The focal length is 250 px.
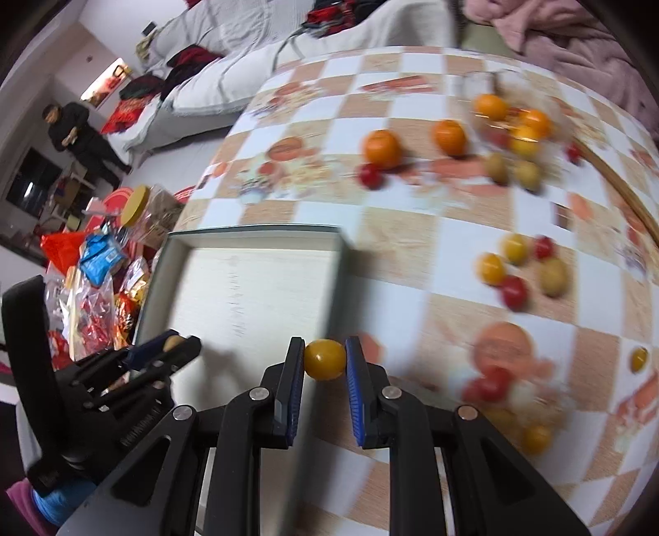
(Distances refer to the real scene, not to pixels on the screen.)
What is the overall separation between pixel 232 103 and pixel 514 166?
1.180 m

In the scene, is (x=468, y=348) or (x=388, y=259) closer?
(x=468, y=348)

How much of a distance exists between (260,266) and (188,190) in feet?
2.127

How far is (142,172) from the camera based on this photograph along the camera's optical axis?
187.0cm

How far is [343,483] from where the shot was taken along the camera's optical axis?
0.474 ft

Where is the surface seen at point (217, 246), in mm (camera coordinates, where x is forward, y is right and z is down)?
(252, -113, -37)

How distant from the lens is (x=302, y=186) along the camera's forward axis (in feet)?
0.799

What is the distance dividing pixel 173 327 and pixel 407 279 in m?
0.243

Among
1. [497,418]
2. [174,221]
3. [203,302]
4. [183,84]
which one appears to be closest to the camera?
[497,418]

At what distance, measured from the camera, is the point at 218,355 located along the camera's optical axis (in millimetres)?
209

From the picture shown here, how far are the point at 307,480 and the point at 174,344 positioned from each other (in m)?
0.154

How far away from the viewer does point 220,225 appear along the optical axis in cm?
26.9

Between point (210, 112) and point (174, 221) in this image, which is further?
point (210, 112)

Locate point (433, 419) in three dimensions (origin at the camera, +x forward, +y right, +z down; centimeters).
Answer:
(6.4, 3.4, 4.3)

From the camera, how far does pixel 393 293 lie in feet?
0.590

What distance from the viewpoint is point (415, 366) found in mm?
158

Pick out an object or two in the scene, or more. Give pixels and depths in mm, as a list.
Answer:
- yellow tomato (324, 359): 107 mm

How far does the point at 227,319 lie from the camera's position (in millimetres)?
217
